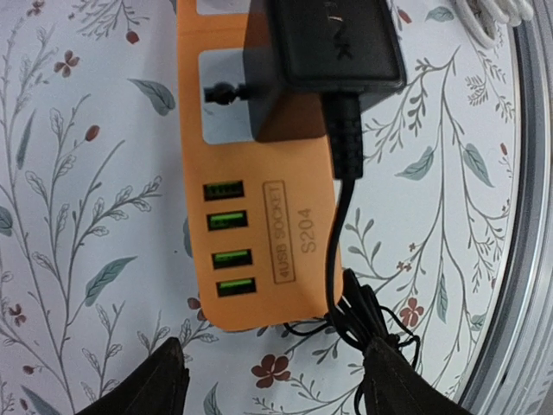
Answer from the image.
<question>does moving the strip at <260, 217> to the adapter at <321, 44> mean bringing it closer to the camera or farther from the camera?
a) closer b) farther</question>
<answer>a) closer</answer>
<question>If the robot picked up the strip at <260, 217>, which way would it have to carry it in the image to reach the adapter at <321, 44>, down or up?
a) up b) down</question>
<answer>a) up</answer>
